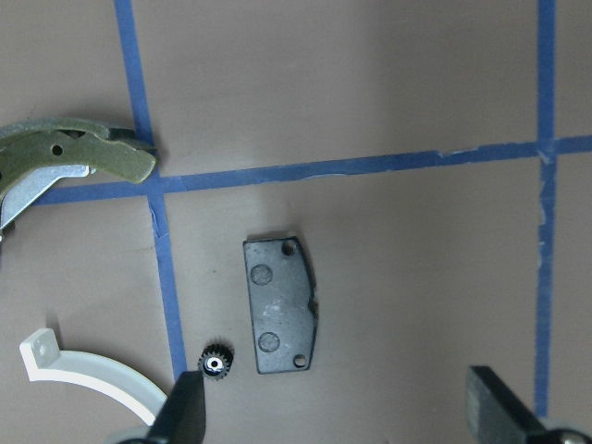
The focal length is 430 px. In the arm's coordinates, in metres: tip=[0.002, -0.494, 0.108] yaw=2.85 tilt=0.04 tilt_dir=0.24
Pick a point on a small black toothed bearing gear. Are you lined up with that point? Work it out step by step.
Small black toothed bearing gear: pixel (215, 363)
Spot straight below the gripper: (324, 289)
Gap right in the picture ≈ -0.072 m
Gap up in the picture ≈ -0.048 m
Picture right, in the arm's axes = (cos(yaw), sin(yaw)) = (cos(2.85), sin(2.85)) = (-0.958, 0.287)
Picture up, in the arm's axes = (-sin(yaw), cos(yaw)) = (-0.287, -0.958)
Move = gap right × picture right + gap up × picture up = -0.072 × (-0.958, 0.287) + (-0.048) × (-0.287, -0.958) = (0.083, 0.025) m
New position = tip + move = (0.002, -0.494) + (0.083, 0.025) = (0.085, -0.469) m
Distance to move = √(0.083² + 0.025²) = 0.087 m
Lined up (within 0.02 m)? 0.087 ≥ 0.02, so no
